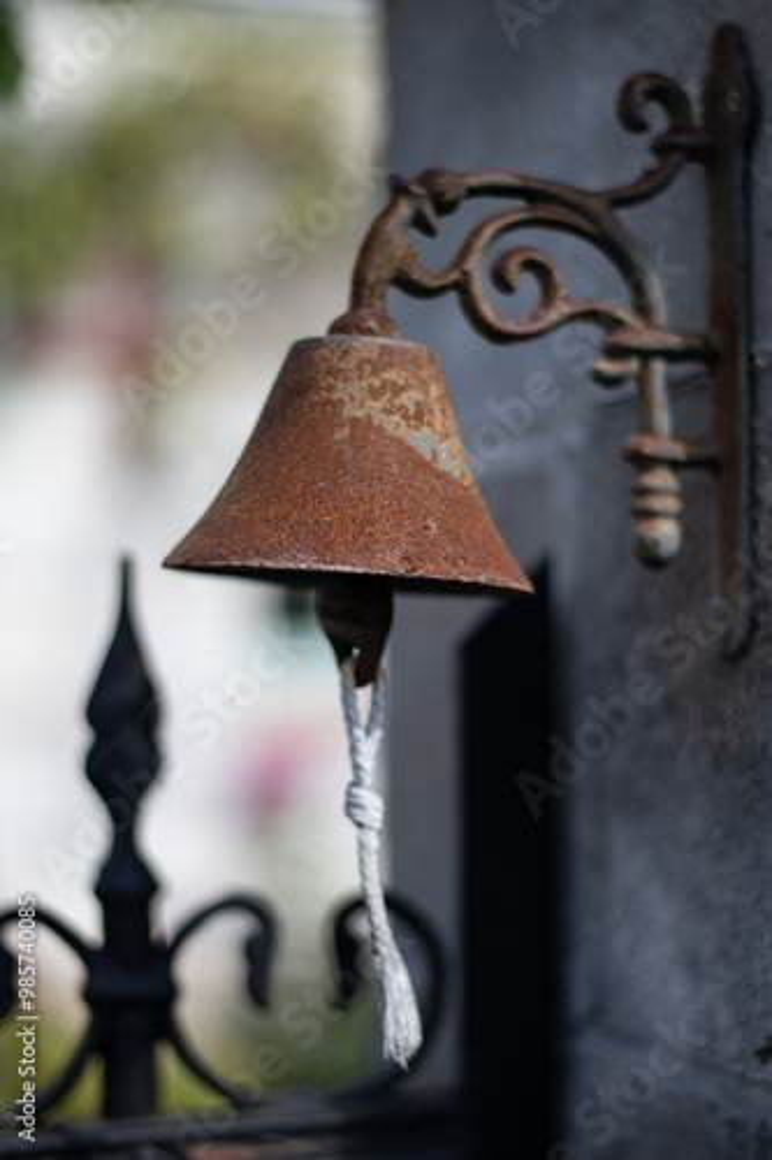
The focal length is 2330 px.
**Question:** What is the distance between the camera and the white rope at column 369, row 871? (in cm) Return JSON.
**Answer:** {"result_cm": 78.4}

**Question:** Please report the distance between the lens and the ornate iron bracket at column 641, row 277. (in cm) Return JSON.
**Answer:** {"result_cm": 84.4}

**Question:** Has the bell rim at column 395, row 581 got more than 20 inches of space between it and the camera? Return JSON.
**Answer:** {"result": true}

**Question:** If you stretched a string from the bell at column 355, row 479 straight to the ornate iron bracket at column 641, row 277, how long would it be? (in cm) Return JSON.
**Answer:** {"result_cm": 14.4}

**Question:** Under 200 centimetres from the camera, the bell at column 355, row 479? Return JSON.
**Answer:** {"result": true}

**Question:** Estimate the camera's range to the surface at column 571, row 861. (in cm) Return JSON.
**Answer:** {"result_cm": 100.3}

